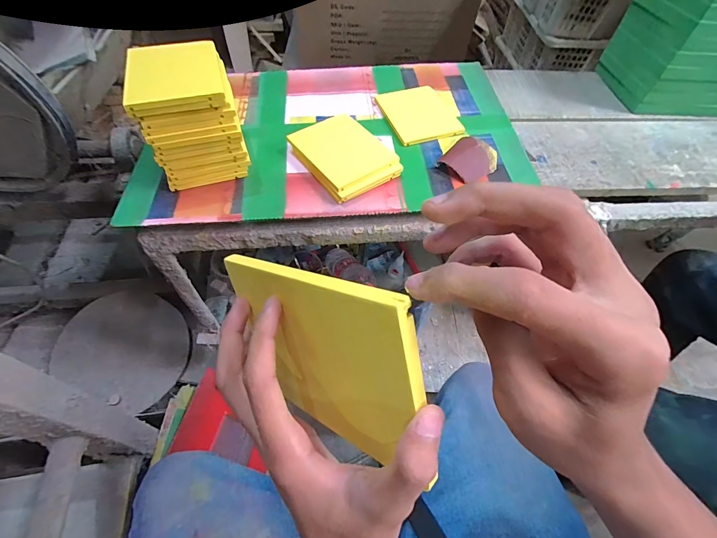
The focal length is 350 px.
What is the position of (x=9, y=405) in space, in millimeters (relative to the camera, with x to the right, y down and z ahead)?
(-319, 125, 322)

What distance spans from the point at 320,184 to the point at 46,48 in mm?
604

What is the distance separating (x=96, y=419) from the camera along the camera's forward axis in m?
0.439

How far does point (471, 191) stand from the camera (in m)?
0.130

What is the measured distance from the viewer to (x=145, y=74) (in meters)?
0.438

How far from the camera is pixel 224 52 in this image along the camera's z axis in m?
1.171

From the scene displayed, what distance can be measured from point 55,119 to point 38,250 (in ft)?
2.857

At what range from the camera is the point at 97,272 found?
43.11 inches

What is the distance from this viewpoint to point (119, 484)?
0.506 meters

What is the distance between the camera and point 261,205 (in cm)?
48.9

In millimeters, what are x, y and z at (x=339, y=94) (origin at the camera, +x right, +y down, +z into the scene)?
(-35, -326, 656)

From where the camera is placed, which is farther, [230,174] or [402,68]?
[402,68]

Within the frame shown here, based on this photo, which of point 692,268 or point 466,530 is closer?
point 466,530

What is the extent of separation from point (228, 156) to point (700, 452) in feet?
2.336

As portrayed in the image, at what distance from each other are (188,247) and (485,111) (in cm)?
54.9

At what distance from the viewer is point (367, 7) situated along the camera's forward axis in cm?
111.0

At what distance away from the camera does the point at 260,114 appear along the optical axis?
0.618 metres

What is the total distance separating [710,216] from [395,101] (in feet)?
1.722

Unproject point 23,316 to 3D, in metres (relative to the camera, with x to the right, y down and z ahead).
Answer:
(-0.902, 0.127, 0.946)

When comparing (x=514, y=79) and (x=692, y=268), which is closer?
(x=692, y=268)

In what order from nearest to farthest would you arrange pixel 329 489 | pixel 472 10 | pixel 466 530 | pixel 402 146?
pixel 329 489, pixel 466 530, pixel 402 146, pixel 472 10

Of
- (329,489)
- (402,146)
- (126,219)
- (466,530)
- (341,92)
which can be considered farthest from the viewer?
(341,92)

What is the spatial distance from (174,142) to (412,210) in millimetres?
326
